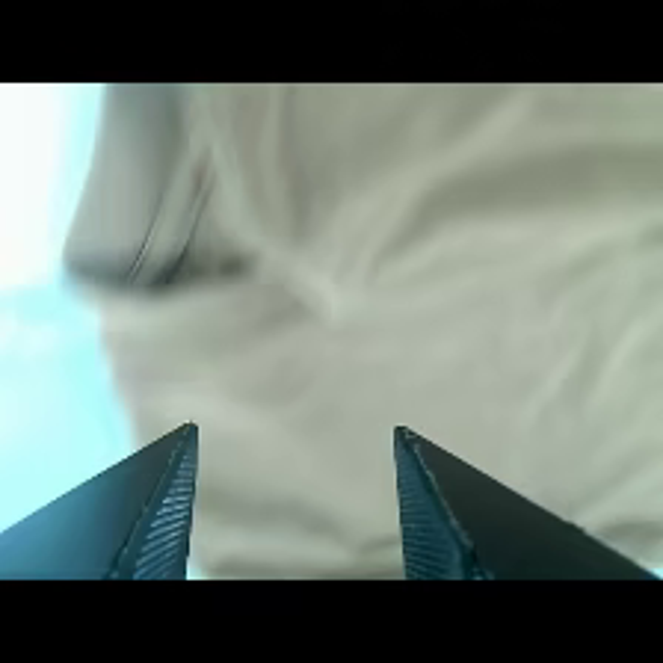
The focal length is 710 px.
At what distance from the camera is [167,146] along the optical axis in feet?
0.629

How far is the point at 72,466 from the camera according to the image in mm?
252

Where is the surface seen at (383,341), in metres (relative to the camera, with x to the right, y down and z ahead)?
(0.027, 0.000, 0.256)

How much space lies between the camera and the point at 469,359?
273 millimetres

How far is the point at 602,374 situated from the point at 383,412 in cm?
9.8

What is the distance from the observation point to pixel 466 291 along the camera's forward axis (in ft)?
0.826

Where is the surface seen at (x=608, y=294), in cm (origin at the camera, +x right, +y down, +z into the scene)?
(11.5, -1.9, 27.2)

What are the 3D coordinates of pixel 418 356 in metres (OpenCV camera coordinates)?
(0.041, 0.005, 0.264)

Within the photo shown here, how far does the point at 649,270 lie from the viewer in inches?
10.63

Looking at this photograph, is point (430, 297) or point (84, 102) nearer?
point (84, 102)

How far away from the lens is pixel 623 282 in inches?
10.63

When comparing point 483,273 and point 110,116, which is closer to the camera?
point 110,116

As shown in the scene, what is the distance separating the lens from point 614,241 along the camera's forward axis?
256 mm

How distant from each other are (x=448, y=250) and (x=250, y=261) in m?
0.068

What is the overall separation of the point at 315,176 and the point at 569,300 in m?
0.118

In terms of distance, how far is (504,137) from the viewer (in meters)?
0.218

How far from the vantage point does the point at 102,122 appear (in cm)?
18.3

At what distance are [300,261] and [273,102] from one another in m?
0.052

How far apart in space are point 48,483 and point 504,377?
177 mm

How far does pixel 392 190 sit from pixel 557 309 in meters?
0.092
